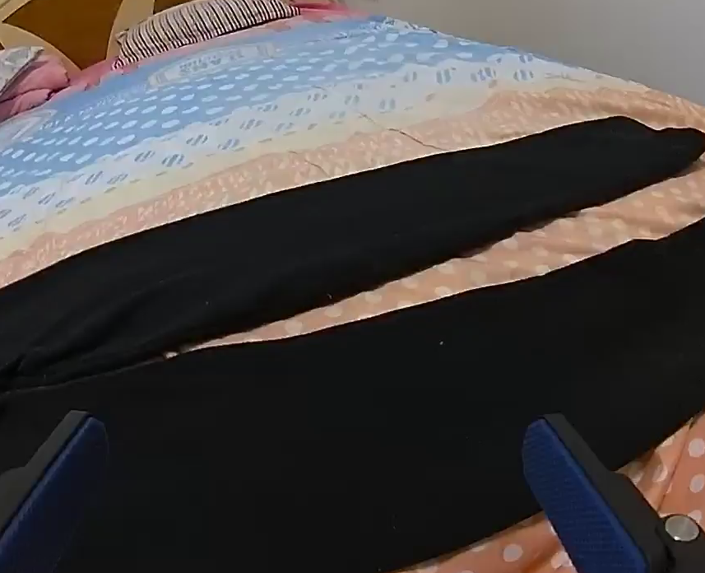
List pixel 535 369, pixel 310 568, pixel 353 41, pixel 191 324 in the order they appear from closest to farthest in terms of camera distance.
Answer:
pixel 310 568 < pixel 535 369 < pixel 191 324 < pixel 353 41

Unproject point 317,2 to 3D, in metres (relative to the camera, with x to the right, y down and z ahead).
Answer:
(-0.121, -1.097, 1.742)

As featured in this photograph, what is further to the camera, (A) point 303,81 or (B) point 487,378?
(A) point 303,81

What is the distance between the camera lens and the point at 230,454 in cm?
22.6

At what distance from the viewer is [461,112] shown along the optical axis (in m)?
0.548

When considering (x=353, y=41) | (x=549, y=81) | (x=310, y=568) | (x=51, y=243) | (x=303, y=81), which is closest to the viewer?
(x=310, y=568)

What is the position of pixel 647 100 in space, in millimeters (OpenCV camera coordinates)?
(368, -222, 516)

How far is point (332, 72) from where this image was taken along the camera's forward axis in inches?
31.34

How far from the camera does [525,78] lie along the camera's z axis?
623mm

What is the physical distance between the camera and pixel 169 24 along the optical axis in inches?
55.95

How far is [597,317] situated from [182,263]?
27.3 cm

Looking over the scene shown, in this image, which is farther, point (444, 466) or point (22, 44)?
point (22, 44)

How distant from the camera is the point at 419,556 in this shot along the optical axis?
0.607 ft

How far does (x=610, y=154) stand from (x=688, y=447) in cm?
27.2

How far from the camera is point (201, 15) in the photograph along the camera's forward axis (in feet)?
4.706

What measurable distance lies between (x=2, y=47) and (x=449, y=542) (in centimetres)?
205.1

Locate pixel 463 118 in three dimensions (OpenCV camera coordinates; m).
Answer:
(0.125, -0.184, 0.532)

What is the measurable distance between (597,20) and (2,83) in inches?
71.07

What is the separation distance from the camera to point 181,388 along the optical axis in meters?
0.257

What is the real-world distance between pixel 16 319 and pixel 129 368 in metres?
0.157

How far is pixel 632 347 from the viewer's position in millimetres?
237

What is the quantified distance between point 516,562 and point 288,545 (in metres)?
0.097

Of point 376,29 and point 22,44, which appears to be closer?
point 376,29
